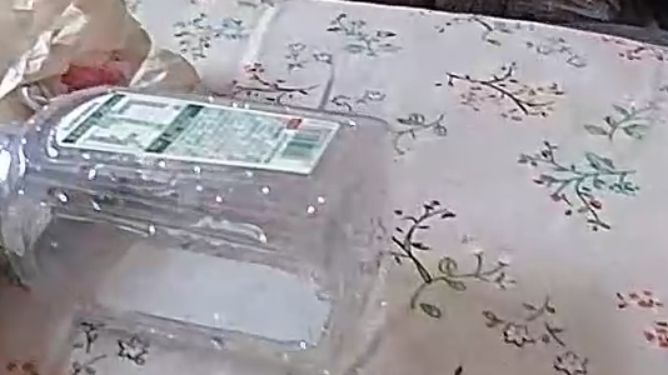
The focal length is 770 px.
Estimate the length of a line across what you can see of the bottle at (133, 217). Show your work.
Physical size: about 6.9 cm
Edges: (120, 326), (149, 93)
Size in the image = sqrt((149 - 120)^2 + (326 - 93)^2) = 235 px
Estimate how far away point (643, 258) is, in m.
0.232
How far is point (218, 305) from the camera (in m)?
0.224
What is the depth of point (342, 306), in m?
0.219
